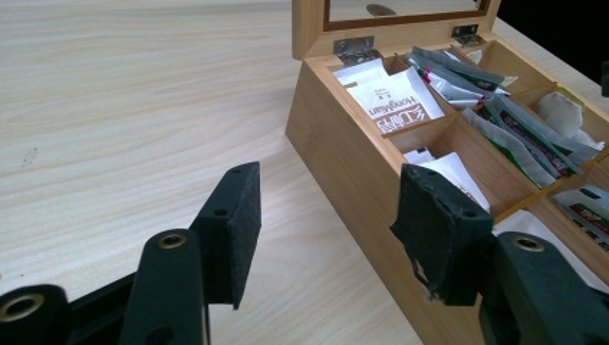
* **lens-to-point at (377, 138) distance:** 7 in
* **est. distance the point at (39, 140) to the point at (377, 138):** 9 in
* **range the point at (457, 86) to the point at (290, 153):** 5 in
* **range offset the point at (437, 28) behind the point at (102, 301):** 8 in
